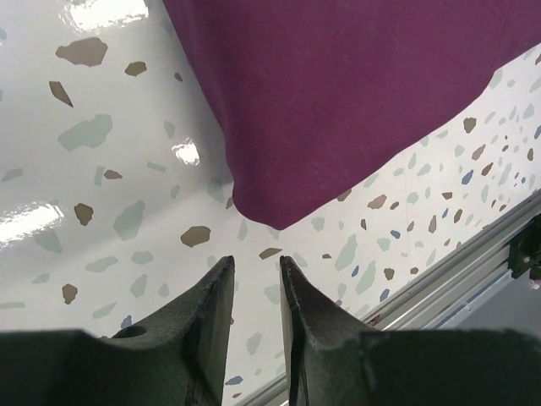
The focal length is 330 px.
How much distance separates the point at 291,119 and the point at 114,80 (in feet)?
0.293

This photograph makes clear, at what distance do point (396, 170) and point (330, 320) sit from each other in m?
0.226

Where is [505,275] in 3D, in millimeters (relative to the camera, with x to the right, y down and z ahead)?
(314, 95, 447)

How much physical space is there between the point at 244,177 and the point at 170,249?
0.251 feet

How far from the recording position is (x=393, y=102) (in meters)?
0.179

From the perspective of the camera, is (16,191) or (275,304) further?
(275,304)

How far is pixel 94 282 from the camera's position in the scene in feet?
0.620

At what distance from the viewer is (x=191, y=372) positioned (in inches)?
2.65

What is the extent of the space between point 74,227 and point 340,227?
0.611 ft

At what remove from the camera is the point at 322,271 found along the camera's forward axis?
10.94 inches

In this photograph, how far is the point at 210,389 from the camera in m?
0.089

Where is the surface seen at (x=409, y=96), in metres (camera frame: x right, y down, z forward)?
(0.075, -0.062, 0.185)

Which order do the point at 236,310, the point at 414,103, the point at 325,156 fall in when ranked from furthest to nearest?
the point at 236,310
the point at 414,103
the point at 325,156

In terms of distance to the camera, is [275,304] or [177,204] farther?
[275,304]

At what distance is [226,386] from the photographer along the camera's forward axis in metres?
0.270

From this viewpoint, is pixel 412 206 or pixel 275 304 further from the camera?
pixel 412 206

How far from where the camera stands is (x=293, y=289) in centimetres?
10.2

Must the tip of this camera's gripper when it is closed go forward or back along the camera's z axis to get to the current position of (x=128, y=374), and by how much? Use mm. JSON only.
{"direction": "back", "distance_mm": 104}

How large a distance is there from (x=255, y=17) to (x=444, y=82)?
13.3 cm

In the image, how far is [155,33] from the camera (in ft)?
0.528

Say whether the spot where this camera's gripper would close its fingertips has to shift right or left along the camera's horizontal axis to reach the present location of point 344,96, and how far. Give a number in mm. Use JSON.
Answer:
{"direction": "right", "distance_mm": 42}

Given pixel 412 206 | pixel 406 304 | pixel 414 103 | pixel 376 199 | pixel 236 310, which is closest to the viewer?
pixel 414 103

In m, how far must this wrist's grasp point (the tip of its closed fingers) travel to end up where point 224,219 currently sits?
0.074

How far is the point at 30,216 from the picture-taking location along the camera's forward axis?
0.533 ft

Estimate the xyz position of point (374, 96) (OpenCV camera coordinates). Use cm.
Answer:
(5.2, -5.7, 17.1)

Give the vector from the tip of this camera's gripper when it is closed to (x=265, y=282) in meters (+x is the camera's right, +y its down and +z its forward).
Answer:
(0.000, 0.034, 0.104)

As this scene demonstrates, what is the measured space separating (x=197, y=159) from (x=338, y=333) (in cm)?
14.8
